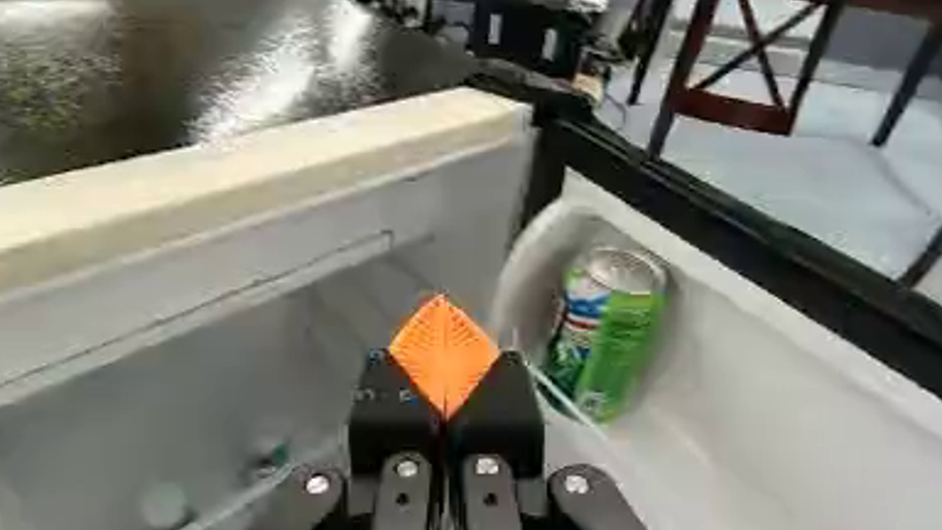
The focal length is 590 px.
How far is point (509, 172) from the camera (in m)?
0.46
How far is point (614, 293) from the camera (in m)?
0.36
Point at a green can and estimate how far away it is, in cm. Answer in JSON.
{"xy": [612, 300], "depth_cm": 35.7}
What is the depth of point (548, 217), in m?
0.40
